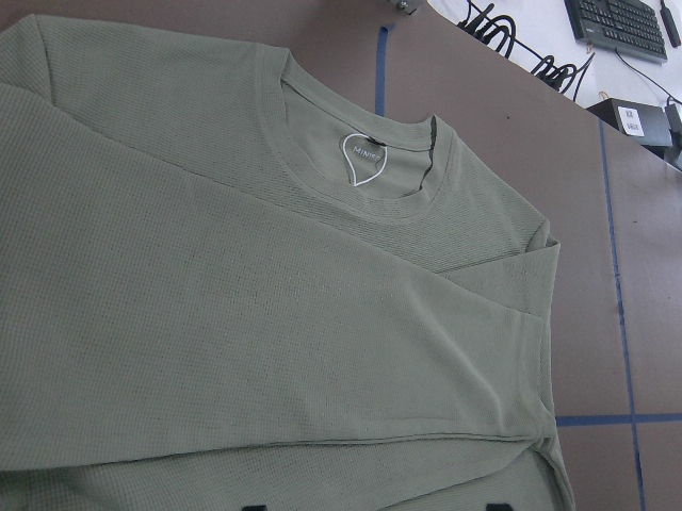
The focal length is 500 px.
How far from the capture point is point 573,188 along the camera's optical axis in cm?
61.2

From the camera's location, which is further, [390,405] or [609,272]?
[609,272]

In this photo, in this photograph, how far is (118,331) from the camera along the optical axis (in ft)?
0.883

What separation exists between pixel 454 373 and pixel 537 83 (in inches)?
15.47

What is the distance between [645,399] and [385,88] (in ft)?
1.657

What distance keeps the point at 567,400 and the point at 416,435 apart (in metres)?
0.224

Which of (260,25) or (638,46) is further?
(638,46)

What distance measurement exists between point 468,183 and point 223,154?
0.253 m

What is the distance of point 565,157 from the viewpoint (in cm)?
61.5

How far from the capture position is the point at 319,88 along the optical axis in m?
0.391

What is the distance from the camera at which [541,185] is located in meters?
0.567

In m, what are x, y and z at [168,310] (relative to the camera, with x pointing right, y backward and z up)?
(-0.100, -0.287, -0.030)

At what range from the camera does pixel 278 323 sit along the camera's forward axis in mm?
329

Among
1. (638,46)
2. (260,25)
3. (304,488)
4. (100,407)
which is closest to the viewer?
(100,407)

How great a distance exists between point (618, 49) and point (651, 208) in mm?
491

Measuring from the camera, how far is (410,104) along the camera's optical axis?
0.455 meters

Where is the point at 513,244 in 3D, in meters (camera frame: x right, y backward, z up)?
(0.175, -0.507, 0.014)

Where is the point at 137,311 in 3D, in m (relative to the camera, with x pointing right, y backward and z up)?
(-0.114, -0.277, -0.030)

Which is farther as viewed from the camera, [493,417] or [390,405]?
[493,417]

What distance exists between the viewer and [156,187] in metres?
0.297

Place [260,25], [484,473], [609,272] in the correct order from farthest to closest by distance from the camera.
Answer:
[609,272], [484,473], [260,25]

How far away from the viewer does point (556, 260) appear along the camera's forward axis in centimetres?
52.7

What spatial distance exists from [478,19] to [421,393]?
0.497 metres
